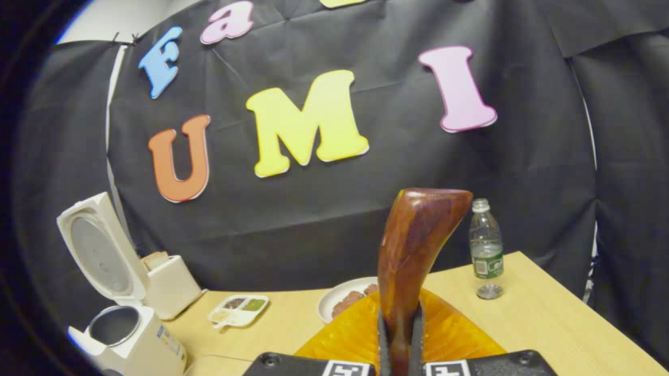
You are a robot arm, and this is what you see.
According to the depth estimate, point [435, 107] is 62.9 cm from the camera.
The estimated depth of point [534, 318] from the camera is 27.4 cm.
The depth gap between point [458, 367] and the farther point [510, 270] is 40.4 cm.
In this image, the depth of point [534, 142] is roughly 57.5 cm.
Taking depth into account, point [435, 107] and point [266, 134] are 50.5 cm apart.
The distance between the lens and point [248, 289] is 81.1 cm.
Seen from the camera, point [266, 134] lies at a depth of 76.1 cm.
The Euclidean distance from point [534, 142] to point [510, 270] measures 43.8 cm.
